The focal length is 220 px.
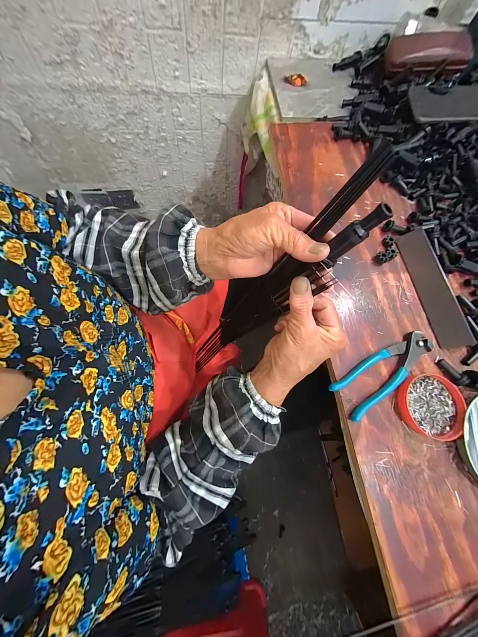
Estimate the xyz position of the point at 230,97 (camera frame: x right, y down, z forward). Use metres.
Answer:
(-0.021, -0.583, 0.591)

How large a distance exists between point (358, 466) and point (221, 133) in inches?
33.78

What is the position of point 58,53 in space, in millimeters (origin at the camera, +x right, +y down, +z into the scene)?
(-380, -557, 471)

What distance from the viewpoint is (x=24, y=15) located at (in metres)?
0.42

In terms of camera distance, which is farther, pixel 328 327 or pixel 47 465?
pixel 328 327

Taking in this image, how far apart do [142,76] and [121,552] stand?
33.07 inches

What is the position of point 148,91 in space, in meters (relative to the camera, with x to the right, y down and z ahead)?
(-0.224, -0.562, 0.555)

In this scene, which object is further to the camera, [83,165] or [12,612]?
[83,165]

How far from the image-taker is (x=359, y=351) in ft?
1.06

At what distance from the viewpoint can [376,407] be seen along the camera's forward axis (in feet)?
0.98

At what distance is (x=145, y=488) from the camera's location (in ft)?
0.72

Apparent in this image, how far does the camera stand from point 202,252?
237 millimetres

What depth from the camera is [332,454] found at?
0.94 metres

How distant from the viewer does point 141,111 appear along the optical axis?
59.2 cm

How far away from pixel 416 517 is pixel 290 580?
95.1cm

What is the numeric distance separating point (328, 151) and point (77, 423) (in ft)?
1.86

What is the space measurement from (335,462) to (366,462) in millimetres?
818

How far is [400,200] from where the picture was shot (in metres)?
0.41

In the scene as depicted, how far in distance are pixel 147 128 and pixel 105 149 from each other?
0.15 metres

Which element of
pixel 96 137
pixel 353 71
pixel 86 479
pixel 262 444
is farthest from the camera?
pixel 96 137

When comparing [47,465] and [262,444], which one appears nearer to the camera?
[47,465]

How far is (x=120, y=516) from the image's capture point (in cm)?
19.3

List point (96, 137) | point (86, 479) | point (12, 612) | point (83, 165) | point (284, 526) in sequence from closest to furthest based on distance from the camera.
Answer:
point (12, 612)
point (86, 479)
point (96, 137)
point (83, 165)
point (284, 526)
